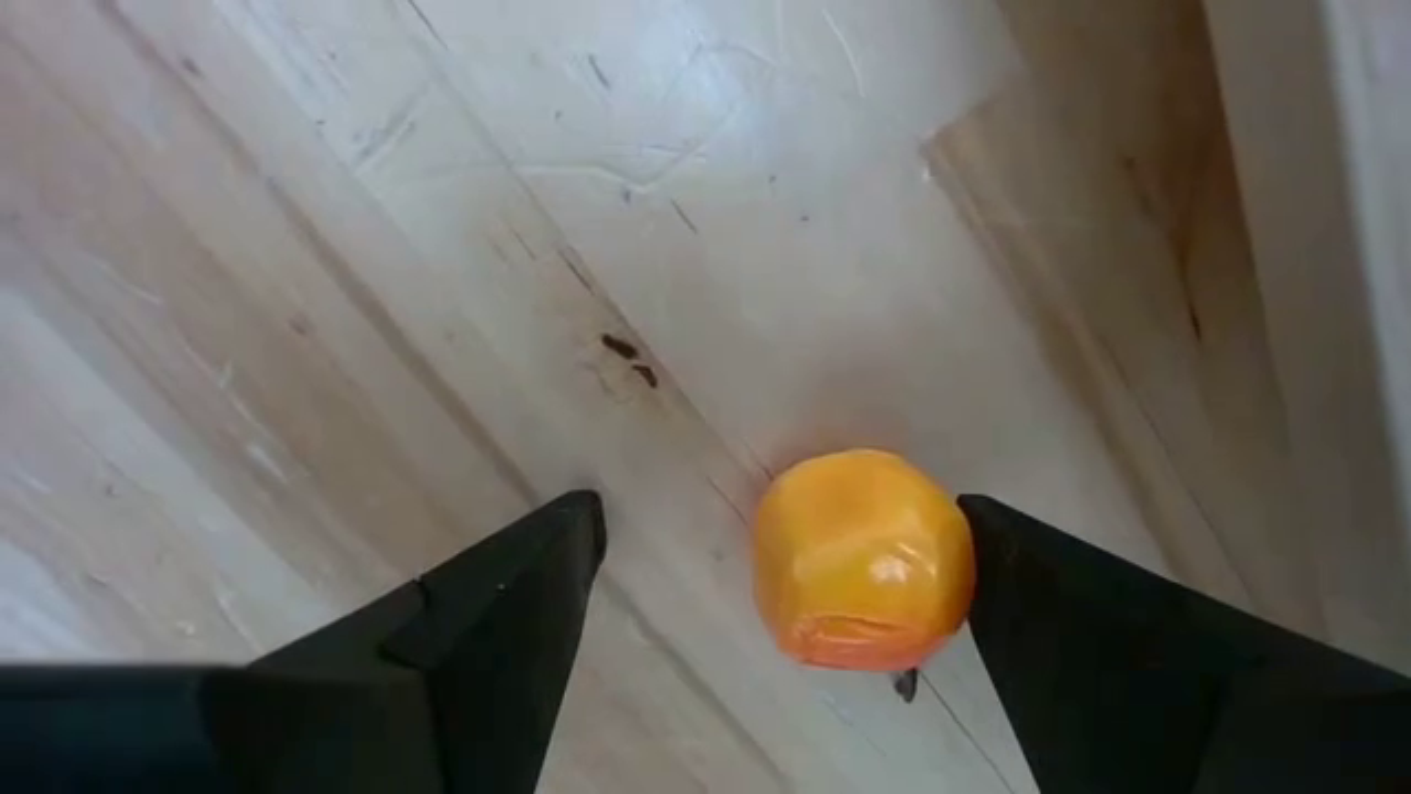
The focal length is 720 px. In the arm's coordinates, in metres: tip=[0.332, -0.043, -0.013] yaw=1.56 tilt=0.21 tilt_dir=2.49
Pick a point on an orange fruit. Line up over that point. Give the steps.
Orange fruit: pixel (865, 552)
Spot straight below the gripper: (775, 520)
Gap right in the picture ≈ 0.007 m
Gap up in the picture ≈ 0.003 m
Picture right, in the arm's axes = (cos(yaw), sin(yaw)) = (cos(1.56), sin(1.56)) = (0.011, 1.000)
Picture up, in the arm's axes = (-sin(yaw), cos(yaw)) = (-1.000, 0.011)
Move = gap right × picture right + gap up × picture up = 0.007 × (0.011, 1.000) + 0.003 × (-1.000, 0.011) = (-0.003, 0.007) m
Goal = tip + move = (0.332, -0.043) + (-0.003, 0.007) = (0.329, -0.036) m
Length of the move = √((-0.003)² + 0.007²) = 0.008 m
Lined up to begin with (within 0.02 m)? 0.008 < 0.02, so yes
